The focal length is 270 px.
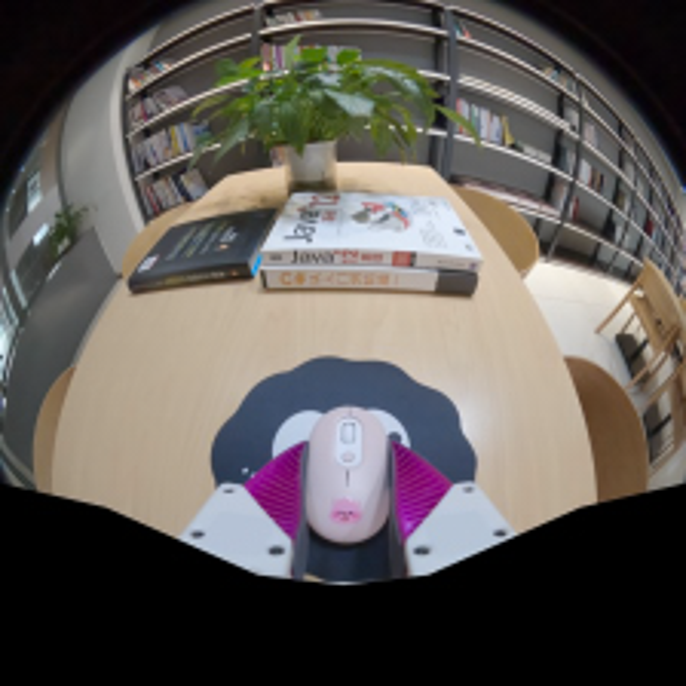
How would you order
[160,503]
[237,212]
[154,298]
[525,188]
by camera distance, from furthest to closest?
1. [525,188]
2. [237,212]
3. [154,298]
4. [160,503]

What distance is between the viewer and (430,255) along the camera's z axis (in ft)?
0.945

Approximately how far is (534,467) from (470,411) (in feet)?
0.296

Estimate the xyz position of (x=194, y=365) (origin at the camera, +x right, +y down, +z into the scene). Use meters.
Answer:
(-0.161, 0.026, 0.258)

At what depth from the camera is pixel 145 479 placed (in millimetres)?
176

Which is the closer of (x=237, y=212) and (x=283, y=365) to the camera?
(x=283, y=365)

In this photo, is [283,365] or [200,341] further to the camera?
[200,341]

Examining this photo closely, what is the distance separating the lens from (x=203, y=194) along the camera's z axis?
1624 millimetres

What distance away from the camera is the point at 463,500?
0.084 metres

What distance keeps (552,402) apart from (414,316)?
0.189 meters

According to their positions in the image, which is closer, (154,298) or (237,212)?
(154,298)

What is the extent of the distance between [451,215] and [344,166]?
1.664 feet

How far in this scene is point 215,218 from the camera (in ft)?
1.378

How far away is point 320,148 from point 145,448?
513 mm

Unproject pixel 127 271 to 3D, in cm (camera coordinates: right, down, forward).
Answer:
(-53.0, -17.4, 47.2)

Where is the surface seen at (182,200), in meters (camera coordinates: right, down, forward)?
(-1.245, -1.092, 1.565)

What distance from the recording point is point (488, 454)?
19.3cm

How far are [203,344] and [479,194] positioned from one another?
79.4cm

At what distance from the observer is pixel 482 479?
18.0 cm

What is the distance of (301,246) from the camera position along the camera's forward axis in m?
0.294

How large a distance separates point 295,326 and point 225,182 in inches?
28.79

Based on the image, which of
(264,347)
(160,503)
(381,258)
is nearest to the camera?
(160,503)

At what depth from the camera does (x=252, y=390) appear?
0.237m
